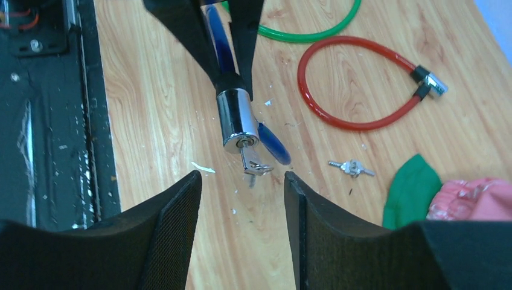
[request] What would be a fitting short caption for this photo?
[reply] Robot gripper working above a cluttered wooden table
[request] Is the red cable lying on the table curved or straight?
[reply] Curved
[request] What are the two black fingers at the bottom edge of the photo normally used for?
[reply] Gripping and picking up objects
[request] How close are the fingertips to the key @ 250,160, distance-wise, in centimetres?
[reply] 1.7 cm.
